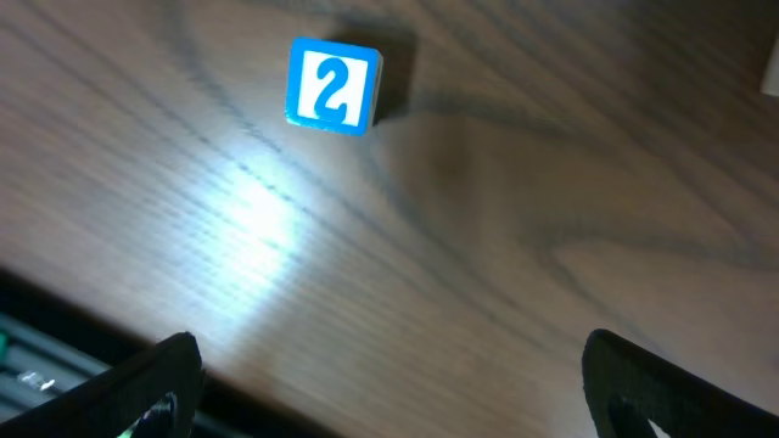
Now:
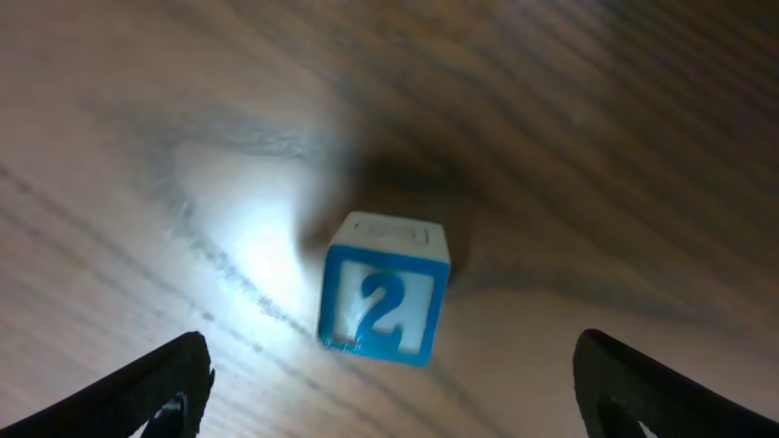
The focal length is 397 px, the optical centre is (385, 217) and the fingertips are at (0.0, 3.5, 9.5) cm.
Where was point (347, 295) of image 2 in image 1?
[306, 79]
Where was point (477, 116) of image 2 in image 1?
out of view
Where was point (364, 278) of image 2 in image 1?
[319, 63]
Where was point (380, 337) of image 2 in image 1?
[330, 114]
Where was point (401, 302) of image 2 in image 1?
[345, 84]
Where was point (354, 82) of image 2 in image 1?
out of view
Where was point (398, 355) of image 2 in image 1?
[343, 128]
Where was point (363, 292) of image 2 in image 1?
[318, 76]
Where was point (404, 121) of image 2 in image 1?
out of view
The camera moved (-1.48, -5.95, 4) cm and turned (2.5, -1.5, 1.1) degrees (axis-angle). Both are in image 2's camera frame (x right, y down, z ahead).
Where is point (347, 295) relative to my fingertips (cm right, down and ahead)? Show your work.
In image 1: (306, 79)
Lens distortion: small
Corrected for the turn = (306, 79) rotated by (-2.5, 1.5, -1.1) degrees = (315, 100)
Disparity in y = 100 - 295 = -195 px
Pixels from centre = 100 - 217 = -117 px
Depth = (focal length * move down - pixels from centre * move ahead) / disparity = (397 * (-5.95) - (-117) * 4) / (-195) = (-2362.15 - (-468)) / (-195) = -1894.15 / (-195) = 9.7 cm
Right of the camera = (x - centre x) * depth / focal length = (347 - 385) * 9.7 / 397 = -0.9 cm
Down from the camera = (y - centre y) * depth / focal length = (295 - 217) * 9.7 / 397 = 1.9 cm
From the fingertips = (right, down, depth) - fingertips = (-0.9, 1.9, 9.7) - (0.0, 3.5, 9.5) = (-0.9, -1.6, 0.2) cm
Between the fingers? maybe
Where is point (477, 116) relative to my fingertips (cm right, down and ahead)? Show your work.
In image 1: out of view, so can't triangulate
Depth by eye: about 11.3 cm
Right of the camera = (x - centre x) * depth / focal length = (477 - 385) * 11.3 / 397 = 2.6 cm
Down from the camera = (y - centre y) * depth / focal length = (116 - 217) * 11.3 / 397 = -2.9 cm
From the fingertips = (right, down, depth) - fingertips = (2.6, -2.9, 11.3) - (0.0, 3.5, 9.5) = (2.6, -6.4, 1.8) cm
Between the fingers? no
